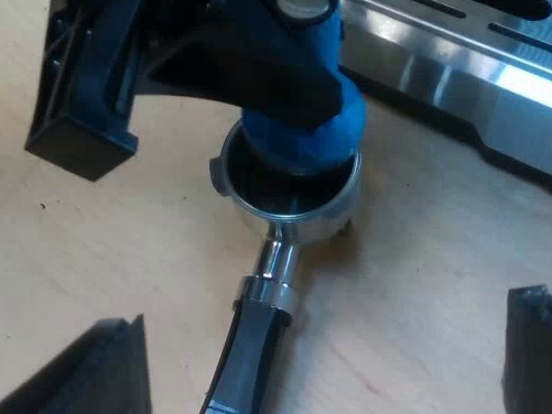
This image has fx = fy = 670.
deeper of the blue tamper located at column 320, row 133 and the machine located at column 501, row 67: the machine
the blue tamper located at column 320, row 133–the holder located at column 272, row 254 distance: 0.06m
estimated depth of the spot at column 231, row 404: 0.26m
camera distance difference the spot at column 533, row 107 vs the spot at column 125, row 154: 0.14m
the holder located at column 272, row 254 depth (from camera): 0.29m
